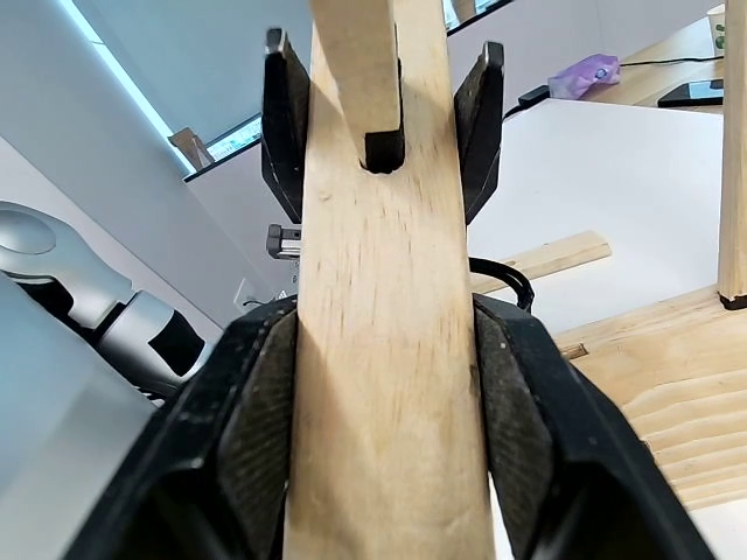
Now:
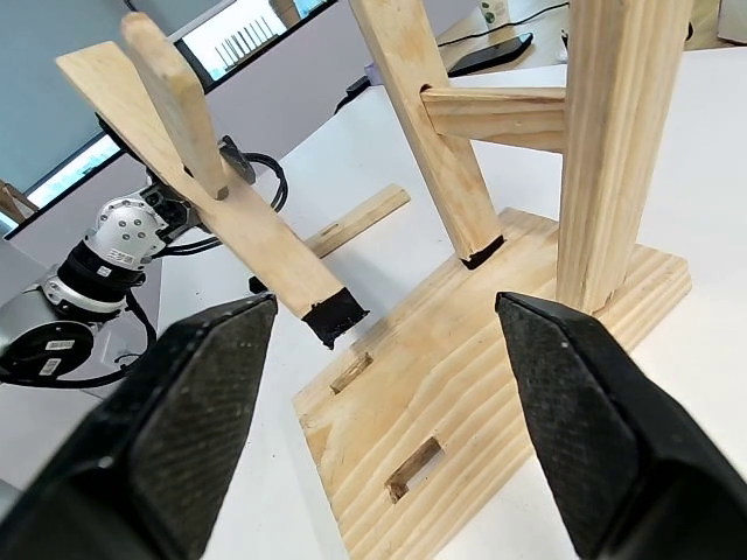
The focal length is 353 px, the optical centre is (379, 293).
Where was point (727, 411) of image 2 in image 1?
out of view
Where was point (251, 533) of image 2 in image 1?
out of view
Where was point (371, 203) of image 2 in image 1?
[560, 247]
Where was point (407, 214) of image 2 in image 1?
[609, 273]
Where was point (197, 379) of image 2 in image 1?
on the gripper
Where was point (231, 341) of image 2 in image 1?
on the gripper
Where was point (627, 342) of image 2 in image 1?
out of view
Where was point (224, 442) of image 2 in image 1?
on the gripper
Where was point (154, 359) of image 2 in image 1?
on the gripper
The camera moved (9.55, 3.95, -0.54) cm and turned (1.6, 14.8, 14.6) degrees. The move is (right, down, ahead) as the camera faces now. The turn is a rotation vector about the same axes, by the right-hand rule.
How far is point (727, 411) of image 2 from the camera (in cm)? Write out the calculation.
Same point in image 1: out of view, so can't triangulate
Estimated depth ≈ 16.4 cm
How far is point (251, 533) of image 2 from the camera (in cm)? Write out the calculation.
Same point in image 1: out of view, so can't triangulate
Estimated depth ≈ 24.1 cm
